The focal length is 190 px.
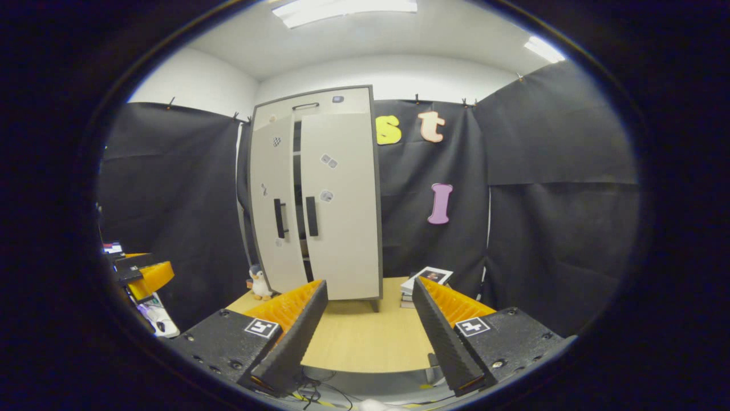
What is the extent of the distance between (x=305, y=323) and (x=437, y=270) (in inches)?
38.36

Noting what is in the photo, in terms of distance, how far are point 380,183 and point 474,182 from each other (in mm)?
658

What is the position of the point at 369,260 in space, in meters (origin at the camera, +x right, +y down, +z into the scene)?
(0.017, 0.206, 0.632)

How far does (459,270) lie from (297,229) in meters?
1.180

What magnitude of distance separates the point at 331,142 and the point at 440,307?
0.592 metres

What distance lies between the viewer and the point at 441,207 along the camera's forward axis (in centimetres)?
114.2

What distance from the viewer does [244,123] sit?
1.132 metres

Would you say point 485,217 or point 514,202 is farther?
point 485,217

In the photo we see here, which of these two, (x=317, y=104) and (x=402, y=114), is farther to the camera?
(x=402, y=114)

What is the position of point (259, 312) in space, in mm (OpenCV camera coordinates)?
(-63, 69, 78)

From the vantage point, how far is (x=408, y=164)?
1136 mm

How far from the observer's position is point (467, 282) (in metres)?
1.150

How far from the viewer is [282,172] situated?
0.566m

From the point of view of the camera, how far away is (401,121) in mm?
1120

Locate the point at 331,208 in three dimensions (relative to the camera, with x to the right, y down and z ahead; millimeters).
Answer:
(-111, -4, 589)

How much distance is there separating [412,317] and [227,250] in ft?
4.309

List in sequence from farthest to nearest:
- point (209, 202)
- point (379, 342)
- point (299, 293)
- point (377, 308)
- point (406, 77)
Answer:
1. point (406, 77)
2. point (209, 202)
3. point (377, 308)
4. point (379, 342)
5. point (299, 293)

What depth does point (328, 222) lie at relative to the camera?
0.594m

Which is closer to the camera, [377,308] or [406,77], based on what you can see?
[377,308]

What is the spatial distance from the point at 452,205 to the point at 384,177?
0.509 metres

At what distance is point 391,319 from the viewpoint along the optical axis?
629 mm

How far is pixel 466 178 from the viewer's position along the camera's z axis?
3.572ft

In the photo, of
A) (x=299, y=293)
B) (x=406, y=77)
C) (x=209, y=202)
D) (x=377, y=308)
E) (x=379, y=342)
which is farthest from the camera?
(x=406, y=77)
